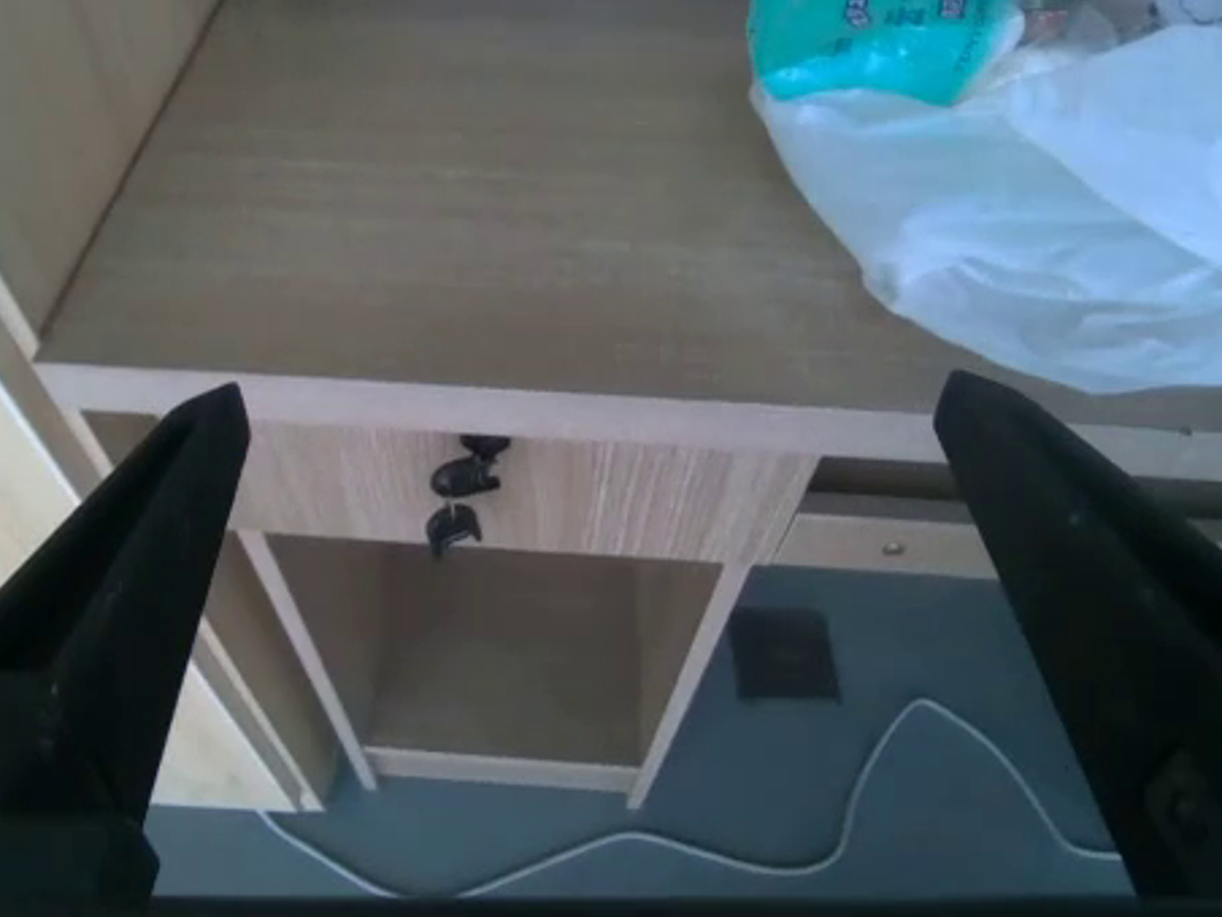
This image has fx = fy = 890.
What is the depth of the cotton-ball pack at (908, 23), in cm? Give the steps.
Physical span: about 9.9 cm
Edge pixels: (750, 18), (1004, 27)
Apparent span = sqrt((1004 - 750)^2 + (27 - 18)^2) = 254 px
Distance from the camera = focal length * physical span / apparent span = 890 * 9.9 / 254 = 34.7 cm
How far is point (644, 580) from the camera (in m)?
0.82
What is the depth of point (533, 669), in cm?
83.9
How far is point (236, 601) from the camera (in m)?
0.57
